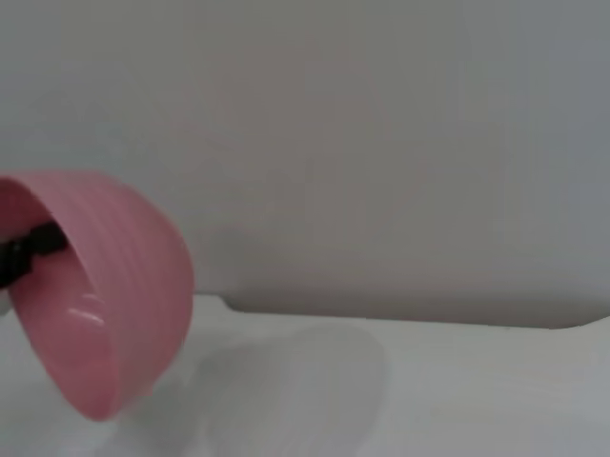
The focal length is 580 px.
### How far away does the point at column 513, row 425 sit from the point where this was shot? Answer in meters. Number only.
0.350

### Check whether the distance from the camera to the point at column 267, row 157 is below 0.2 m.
Nope.

